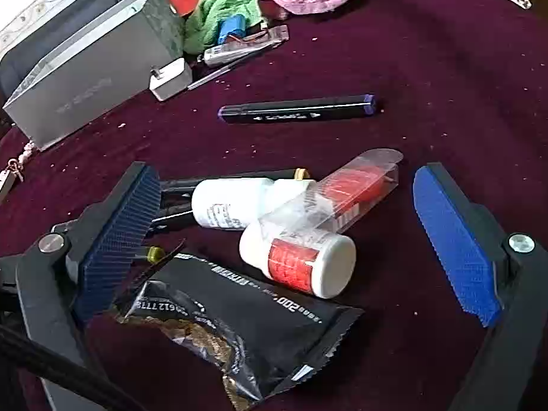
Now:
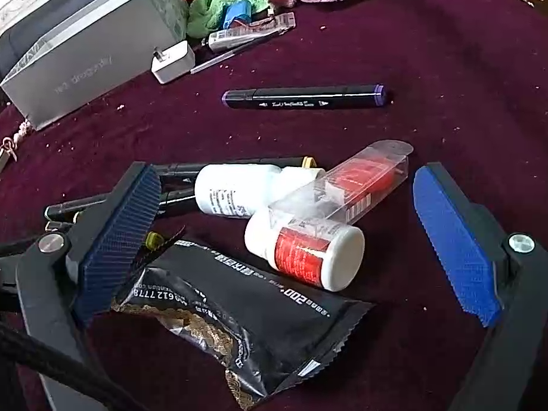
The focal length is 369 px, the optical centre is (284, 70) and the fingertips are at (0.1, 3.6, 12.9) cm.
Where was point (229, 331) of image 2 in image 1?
[227, 339]
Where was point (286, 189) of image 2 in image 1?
[278, 201]
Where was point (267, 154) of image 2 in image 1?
[261, 167]
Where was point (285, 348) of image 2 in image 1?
[278, 354]
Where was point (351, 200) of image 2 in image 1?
[339, 210]
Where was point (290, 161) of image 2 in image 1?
[283, 173]
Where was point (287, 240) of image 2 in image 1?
[278, 251]
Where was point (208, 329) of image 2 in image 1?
[209, 337]
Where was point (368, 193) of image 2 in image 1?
[356, 203]
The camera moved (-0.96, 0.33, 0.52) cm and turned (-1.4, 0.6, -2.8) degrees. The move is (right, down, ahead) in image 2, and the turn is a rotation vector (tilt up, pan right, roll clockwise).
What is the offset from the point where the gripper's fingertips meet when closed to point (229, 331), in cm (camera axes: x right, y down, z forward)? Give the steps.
Same point in image 1: (227, 339)
Lens distortion: too large to triangulate
Depth by eye ≈ 13.6 cm
Right of the camera ≈ -2.5 cm
Down from the camera ≈ 11.9 cm
From the fingertips = (right, down, depth) − fingertips = (-2.5, 11.9, 13.6) − (0.1, 3.6, 12.9) = (-2.6, 8.3, 0.7) cm
Between the fingers? no
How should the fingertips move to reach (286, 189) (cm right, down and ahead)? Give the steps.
Same point in image 1: (278, 201)
Lens distortion: small
Corrected for the turn = (278, 201) rotated by (1.4, -0.6, 2.8) degrees = (268, 190)
Parallax in x = 268 − 286 = -18 px
Pixels from centre = 268 − 284 = -16 px
Depth = (focal length × move right − pixels from centre × move ahead) ÷ parallax = (369 × (-0.96) − (-16) × 0.52) ÷ (-18) = (-354.24 − (-8.32)) ÷ (-18) = -345.92 ÷ (-18) = 19.2 cm
Right of the camera ≈ 0.1 cm
Down from the camera ≈ 6.4 cm
From the fingertips = (right, down, depth) − fingertips = (0.1, 6.4, 19.2) − (0.1, 3.6, 12.9) = (0.0, 2.8, 6.3) cm
Between the fingers? no
